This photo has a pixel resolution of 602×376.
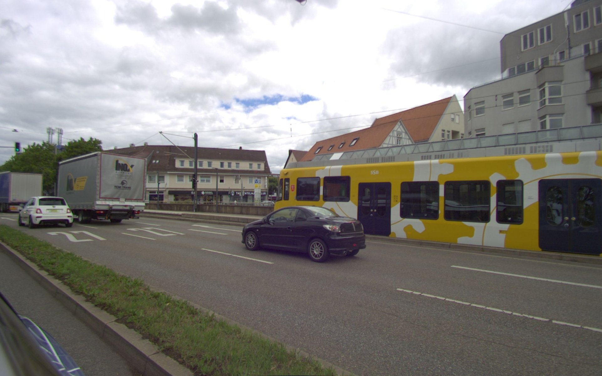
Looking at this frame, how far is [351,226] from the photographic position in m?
6.99

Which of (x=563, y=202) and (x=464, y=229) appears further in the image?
(x=464, y=229)

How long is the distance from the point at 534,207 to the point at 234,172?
57.5 m

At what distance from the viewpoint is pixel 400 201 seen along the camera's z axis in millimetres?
12888

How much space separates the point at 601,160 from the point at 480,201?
336 centimetres

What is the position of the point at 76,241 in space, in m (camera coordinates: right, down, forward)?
(-7.40, 1.77, 10.53)

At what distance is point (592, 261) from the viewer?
8677mm

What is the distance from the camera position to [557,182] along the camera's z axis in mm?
9827

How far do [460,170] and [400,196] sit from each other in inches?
95.7

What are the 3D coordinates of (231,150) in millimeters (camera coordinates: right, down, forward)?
(-14371, -7939, 69264)

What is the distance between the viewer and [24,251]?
7197 millimetres

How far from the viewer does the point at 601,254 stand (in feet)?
30.0

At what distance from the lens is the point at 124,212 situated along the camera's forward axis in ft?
56.6

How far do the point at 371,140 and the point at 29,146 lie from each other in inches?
3117

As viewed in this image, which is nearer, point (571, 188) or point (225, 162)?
point (571, 188)

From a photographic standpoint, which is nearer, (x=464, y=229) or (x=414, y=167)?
(x=464, y=229)

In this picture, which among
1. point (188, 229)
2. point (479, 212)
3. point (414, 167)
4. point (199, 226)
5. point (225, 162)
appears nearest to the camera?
point (479, 212)

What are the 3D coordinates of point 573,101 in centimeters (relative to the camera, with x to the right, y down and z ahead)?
(2377, -708, 2683)

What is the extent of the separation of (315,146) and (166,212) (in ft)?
97.9

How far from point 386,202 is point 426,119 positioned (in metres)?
41.2

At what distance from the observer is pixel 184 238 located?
38.9 feet

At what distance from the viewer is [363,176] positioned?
1397 cm

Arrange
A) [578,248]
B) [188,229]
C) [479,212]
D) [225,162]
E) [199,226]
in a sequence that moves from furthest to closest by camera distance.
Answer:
[225,162] > [199,226] > [188,229] > [479,212] > [578,248]
